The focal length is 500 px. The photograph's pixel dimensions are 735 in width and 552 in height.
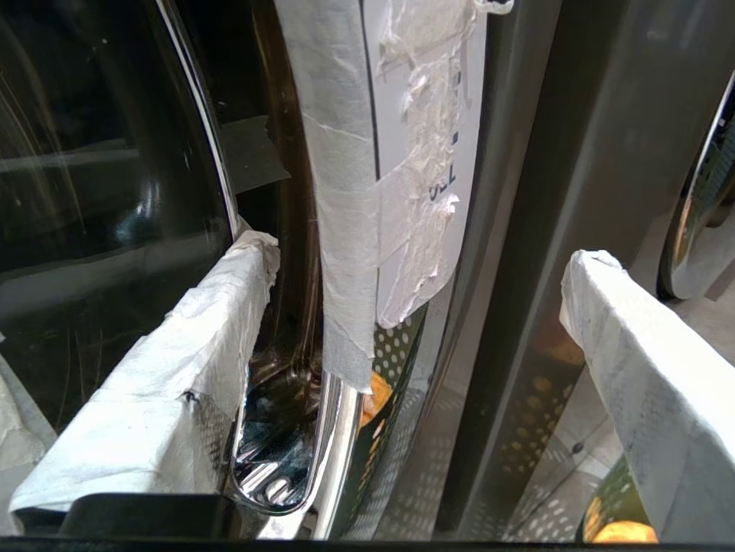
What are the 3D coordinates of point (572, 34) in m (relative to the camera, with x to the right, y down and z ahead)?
(0.077, -0.091, 0.188)

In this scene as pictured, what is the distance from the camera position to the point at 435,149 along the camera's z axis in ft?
0.441

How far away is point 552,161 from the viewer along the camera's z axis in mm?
220

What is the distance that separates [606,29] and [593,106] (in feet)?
0.097

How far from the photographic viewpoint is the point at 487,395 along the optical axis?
0.318m

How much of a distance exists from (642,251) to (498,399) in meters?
0.124

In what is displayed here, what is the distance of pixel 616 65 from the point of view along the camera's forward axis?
197mm

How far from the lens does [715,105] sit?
234mm

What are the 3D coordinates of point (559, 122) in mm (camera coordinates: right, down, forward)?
(80, -64, 209)

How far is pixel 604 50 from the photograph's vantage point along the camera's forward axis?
0.192 m

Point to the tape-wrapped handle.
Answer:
(347,191)

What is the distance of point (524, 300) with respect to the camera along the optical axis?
27.0cm

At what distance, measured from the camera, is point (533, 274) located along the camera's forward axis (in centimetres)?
25.9
